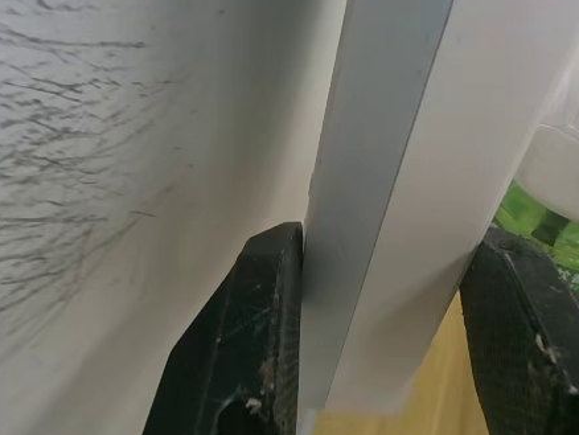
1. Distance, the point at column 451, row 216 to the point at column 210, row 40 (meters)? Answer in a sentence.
Measured in 3D, the distance from the point at column 451, row 216 to the point at column 210, row 40 is 0.053m.
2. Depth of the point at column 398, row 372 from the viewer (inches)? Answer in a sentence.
Along the camera's viewing axis, the point at column 398, row 372 is 4.1in out.
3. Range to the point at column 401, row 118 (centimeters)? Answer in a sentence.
The distance between the lens and the point at column 401, row 118 is 6.9cm.
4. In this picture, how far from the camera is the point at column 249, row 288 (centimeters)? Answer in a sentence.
The point at column 249, row 288 has a depth from the camera of 7.3cm.
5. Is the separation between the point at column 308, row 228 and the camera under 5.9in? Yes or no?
Yes
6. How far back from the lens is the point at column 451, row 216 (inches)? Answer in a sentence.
The point at column 451, row 216 is at a depth of 3.0in.
